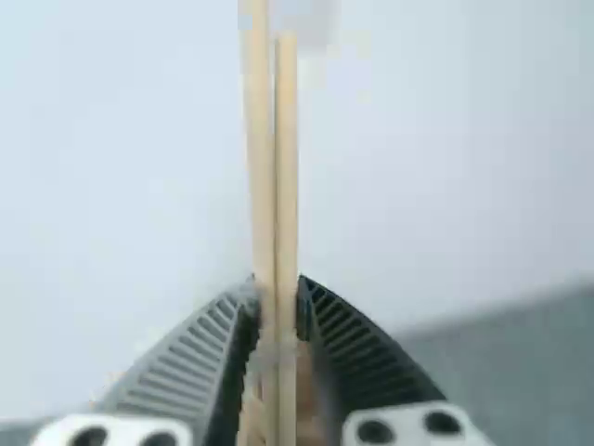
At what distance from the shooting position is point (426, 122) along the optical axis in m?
0.413

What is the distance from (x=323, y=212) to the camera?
42.1 cm

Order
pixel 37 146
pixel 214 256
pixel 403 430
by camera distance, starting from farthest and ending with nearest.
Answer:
pixel 214 256 → pixel 37 146 → pixel 403 430

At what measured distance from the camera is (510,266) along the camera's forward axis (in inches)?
22.15

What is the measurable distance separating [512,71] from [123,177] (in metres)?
0.381

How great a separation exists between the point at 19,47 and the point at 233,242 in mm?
222

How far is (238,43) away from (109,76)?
0.098 m

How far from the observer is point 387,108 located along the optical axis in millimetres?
390

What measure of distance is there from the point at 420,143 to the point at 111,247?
30.8 centimetres

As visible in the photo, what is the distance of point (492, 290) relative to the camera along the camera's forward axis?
0.569 m

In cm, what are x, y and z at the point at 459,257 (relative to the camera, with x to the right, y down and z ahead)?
(20.3, 4.2, 52.1)

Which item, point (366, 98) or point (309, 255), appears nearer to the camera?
point (366, 98)

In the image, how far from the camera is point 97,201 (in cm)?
34.1

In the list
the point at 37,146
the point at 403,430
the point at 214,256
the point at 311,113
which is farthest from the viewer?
the point at 214,256

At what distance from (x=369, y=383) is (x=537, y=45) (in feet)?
1.462

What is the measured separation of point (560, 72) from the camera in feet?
1.438

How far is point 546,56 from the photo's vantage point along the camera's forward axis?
0.422 metres

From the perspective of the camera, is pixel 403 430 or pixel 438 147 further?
pixel 438 147

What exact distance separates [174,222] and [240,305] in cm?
27.5

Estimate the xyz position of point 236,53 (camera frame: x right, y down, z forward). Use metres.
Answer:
(-0.046, -0.131, 0.324)

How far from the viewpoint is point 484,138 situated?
1.477 ft

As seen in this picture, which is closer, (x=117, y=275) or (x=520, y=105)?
(x=117, y=275)

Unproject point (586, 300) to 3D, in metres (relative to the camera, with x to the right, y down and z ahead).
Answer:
(0.424, 0.112, 0.614)
